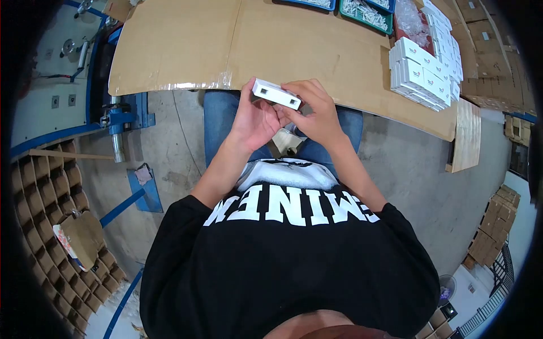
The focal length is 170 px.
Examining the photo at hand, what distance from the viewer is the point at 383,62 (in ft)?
1.587

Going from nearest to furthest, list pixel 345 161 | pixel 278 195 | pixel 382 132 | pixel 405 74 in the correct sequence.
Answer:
pixel 278 195, pixel 345 161, pixel 405 74, pixel 382 132

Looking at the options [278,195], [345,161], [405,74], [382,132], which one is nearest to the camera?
[278,195]

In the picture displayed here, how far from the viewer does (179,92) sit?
114.0 centimetres

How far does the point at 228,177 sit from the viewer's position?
1.123 ft

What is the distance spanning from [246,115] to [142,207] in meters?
1.709

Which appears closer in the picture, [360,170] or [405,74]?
[360,170]

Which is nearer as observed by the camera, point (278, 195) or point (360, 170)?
point (278, 195)

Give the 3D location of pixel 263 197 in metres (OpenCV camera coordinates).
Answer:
(-0.019, 0.054, 0.273)

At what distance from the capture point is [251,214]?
0.239 metres

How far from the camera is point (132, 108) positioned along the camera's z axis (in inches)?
40.74

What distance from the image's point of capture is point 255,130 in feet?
1.120

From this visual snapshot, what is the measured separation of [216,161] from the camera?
0.337 metres

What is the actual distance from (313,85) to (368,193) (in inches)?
10.31

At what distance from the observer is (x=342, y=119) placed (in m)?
0.572

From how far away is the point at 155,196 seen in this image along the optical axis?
1318 millimetres

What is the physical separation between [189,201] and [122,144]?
124.9 centimetres

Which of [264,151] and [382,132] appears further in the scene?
[382,132]

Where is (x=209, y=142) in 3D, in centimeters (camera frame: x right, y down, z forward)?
(-20.9, -6.9, 51.6)

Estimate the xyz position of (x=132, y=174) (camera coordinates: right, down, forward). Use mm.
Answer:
(-1383, 105, 1255)

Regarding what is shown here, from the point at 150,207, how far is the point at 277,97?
1700mm

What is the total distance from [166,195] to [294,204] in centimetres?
150.1

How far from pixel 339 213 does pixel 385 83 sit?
0.556 meters
